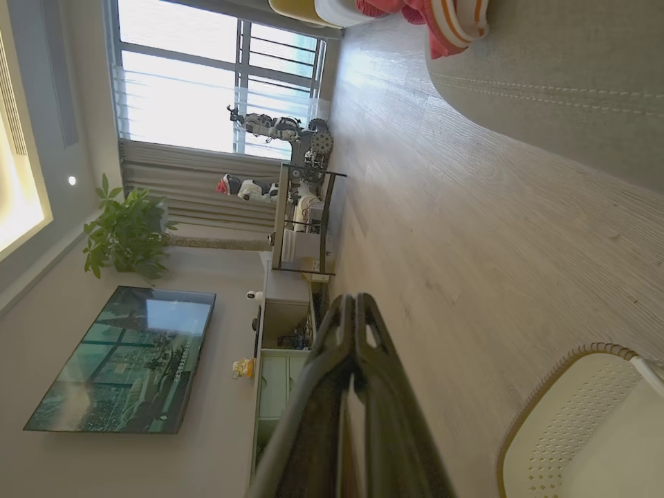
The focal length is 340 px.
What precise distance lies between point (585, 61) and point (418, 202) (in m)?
1.00

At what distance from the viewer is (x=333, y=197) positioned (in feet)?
9.55

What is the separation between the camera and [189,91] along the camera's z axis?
3.58m

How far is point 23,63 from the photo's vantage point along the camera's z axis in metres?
2.77

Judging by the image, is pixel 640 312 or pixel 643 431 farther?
pixel 640 312

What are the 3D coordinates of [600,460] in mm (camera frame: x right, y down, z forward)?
(344, 273, 412)

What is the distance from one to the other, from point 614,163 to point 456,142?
789mm

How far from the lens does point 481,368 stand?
2.517 feet

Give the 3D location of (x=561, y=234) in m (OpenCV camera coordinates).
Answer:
(0.401, -0.024, 0.574)

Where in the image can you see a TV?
[124, 359]

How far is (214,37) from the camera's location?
3.46 metres

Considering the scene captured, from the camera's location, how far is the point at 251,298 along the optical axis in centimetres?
302.7

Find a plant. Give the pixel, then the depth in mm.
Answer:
[124,236], 3397 mm

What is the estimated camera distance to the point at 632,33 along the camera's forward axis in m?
0.17

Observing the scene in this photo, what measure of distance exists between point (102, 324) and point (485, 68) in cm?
314.4

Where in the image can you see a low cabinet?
(279, 345)

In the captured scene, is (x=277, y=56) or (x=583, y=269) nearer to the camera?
(x=583, y=269)

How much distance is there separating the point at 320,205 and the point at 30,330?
2.44m

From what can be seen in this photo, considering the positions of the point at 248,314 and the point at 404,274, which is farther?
the point at 248,314

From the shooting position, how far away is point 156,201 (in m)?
3.51
